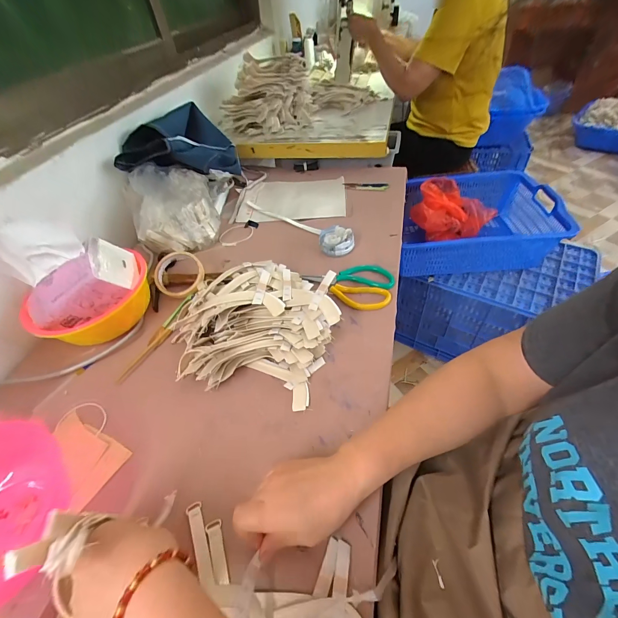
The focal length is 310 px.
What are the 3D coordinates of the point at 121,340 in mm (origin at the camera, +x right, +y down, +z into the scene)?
(-321, 53, 528)

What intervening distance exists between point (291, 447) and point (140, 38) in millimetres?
1204

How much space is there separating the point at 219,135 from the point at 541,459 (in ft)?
2.709

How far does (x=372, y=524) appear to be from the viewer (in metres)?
0.333

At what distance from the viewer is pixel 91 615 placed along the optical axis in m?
0.230

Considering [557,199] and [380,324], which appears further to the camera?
[557,199]

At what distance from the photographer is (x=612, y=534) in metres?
0.179

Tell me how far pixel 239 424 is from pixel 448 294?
829 mm

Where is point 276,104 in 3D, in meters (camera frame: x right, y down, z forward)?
(-0.089, -0.558, 0.842)

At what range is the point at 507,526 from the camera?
0.990 ft

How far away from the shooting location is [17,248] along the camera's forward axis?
16.32 inches

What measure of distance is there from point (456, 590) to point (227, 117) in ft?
3.728

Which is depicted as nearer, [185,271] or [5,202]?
[5,202]

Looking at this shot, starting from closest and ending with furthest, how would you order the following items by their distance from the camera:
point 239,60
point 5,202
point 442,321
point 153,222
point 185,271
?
point 5,202, point 153,222, point 185,271, point 239,60, point 442,321

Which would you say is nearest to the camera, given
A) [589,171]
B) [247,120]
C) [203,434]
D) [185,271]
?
[203,434]

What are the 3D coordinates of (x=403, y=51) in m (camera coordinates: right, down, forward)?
(0.368, -1.004, 1.206)

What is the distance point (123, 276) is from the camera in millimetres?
490

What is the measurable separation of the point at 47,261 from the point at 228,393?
32.1cm

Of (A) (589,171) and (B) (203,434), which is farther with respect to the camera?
(A) (589,171)

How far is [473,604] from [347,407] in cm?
22.9

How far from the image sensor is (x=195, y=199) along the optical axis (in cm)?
64.9

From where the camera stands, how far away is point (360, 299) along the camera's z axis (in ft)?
1.753

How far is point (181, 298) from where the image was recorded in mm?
579
